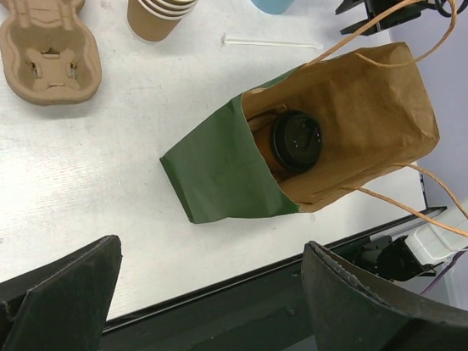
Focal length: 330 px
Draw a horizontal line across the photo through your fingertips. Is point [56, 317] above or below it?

Below.

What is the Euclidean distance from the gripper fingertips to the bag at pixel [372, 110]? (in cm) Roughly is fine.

34 cm.

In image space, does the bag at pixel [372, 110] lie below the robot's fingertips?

No.

